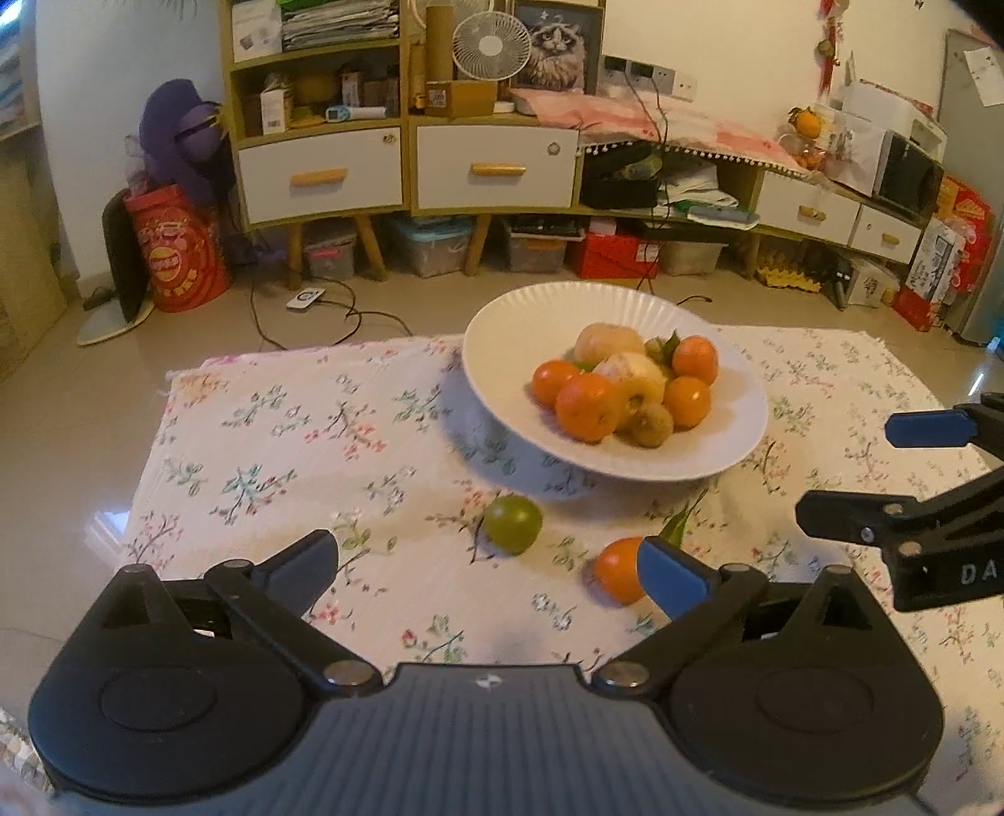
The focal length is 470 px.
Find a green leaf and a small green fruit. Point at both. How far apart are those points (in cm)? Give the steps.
Green leaf: at (682, 525), depth ≈ 25.2 cm
Small green fruit: at (512, 525), depth ≈ 22.9 cm
Difference across the image ≈ 10.2 cm
Depth difference = 25.2 − 22.9 = 2.3 cm
Straight-line distance = √(difference across the image² + depth difference²) = √(10.2² + 2.3²) = 10.5 cm
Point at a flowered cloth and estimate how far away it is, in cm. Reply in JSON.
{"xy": [283, 450], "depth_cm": 27.6}
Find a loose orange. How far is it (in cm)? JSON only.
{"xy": [619, 576], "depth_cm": 21.3}
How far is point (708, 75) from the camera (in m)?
0.99
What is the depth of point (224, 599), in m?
0.08
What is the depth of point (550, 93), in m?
0.93
